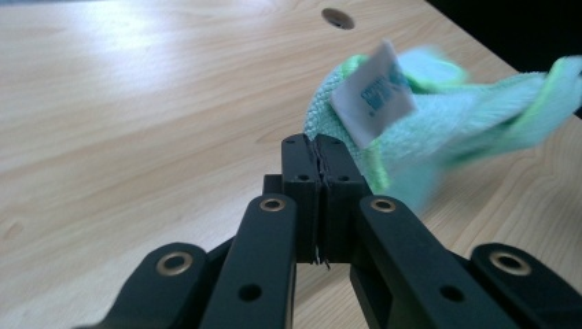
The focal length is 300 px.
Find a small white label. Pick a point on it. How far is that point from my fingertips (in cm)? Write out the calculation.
Where the fingertips would meet: pixel (317, 169), depth ≈ 11.2 cm
Small white label: pixel (371, 100), depth ≈ 10.7 cm
Forward = object depth - fingertip depth = 10.7 - 11.2 = -0.5 cm
Right of the fingertips ≈ 1.9 cm
Down from the fingertips ≈ -2.5 cm
Distance = √(forward² + right² + down²) = √((-0.5)² + 1.9² + (-2.5)²) = 3.2 cm
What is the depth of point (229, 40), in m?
0.305
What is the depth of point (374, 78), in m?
0.103
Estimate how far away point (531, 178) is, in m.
0.320
